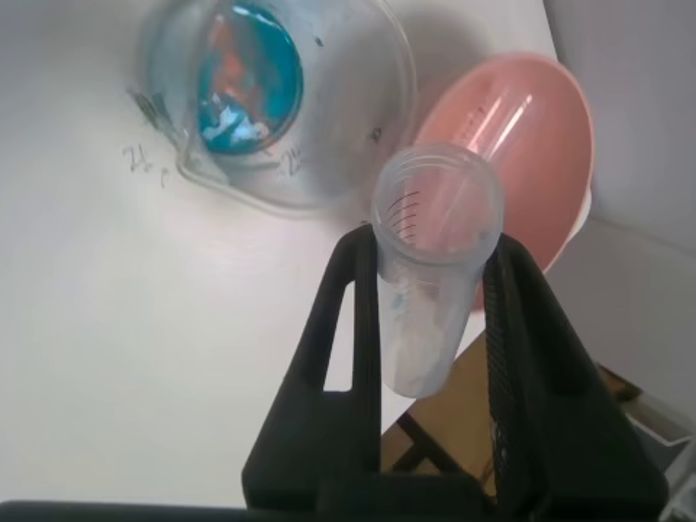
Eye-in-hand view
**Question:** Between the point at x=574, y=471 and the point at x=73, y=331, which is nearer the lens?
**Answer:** point at x=574, y=471

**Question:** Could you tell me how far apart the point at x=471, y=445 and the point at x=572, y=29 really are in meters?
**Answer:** 1.761

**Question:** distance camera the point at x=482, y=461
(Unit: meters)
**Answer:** 1.877

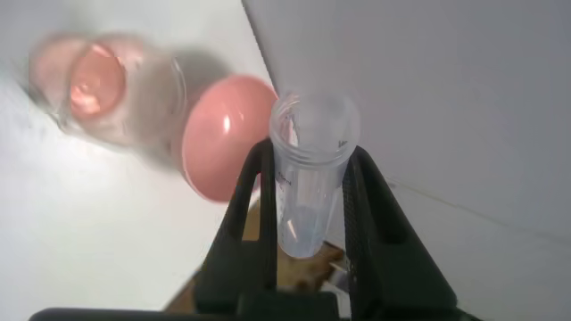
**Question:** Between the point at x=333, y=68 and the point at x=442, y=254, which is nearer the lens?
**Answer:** point at x=333, y=68

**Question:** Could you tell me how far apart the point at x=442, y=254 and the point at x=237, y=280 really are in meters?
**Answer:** 0.493

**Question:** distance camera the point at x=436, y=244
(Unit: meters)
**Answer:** 0.463

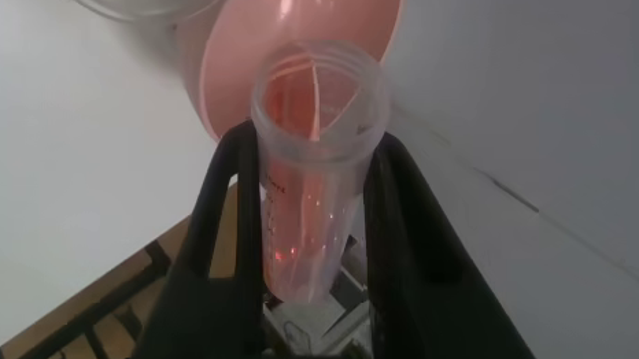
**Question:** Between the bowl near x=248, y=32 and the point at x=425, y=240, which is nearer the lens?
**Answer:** point at x=425, y=240

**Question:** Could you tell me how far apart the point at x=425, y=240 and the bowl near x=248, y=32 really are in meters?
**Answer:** 0.236

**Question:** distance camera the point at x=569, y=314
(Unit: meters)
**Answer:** 0.434

